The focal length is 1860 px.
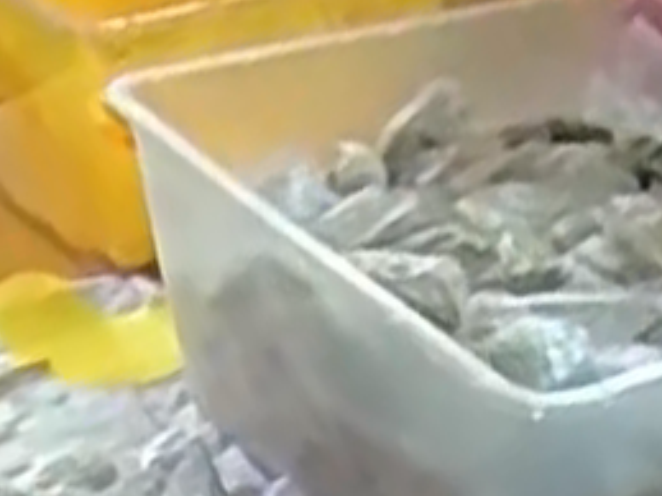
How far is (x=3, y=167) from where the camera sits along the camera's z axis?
42.53 inches

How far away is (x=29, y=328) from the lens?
87.8 centimetres

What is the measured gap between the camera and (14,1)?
103.0cm

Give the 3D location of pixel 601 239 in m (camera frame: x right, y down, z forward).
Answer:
(0.111, -0.004, 0.767)

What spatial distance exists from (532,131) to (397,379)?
0.858 feet

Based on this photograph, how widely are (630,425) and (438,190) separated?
268mm

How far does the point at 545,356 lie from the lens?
0.675 metres

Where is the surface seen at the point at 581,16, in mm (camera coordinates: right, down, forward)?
(120, -111, 896)

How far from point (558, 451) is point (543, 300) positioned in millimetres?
121

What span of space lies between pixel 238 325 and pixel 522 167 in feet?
0.570

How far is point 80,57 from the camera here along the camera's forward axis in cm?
105.2

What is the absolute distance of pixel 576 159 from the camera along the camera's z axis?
2.792 feet

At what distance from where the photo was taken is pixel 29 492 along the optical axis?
0.735 m

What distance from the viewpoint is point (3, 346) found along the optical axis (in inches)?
34.09

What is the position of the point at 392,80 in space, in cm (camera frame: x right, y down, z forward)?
(2.9, -7.8, 87.1)

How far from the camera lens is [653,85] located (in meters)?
0.872

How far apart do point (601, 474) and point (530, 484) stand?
25 millimetres
